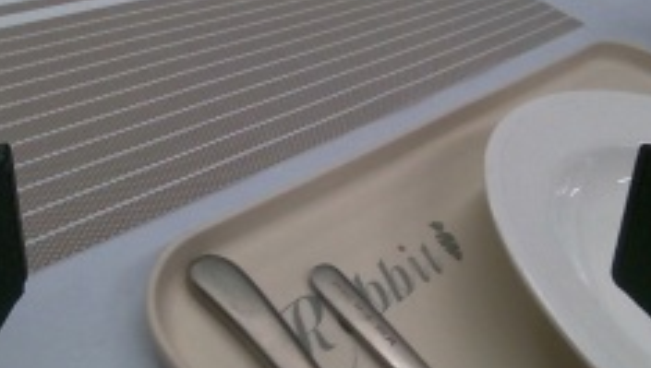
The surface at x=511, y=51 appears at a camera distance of 404 mm.
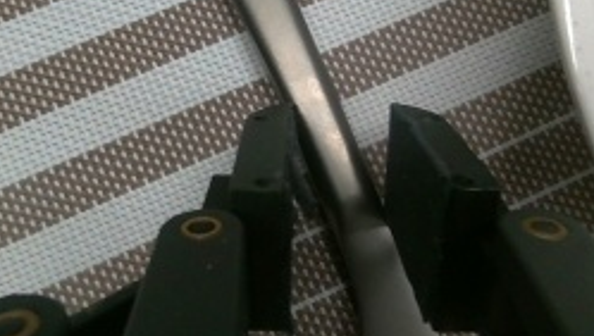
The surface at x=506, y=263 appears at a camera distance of 67 mm.
